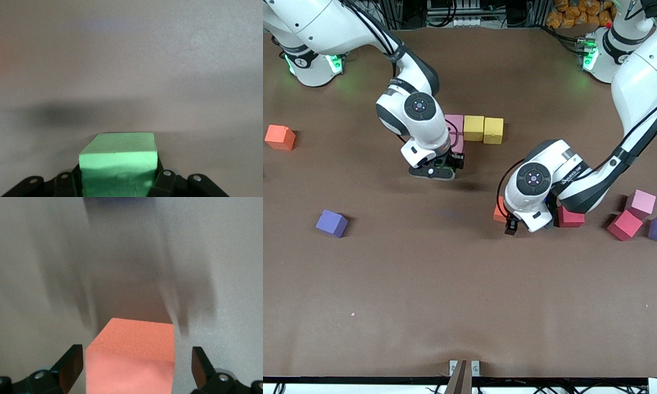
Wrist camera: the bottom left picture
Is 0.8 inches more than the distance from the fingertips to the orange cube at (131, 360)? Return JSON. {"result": false}
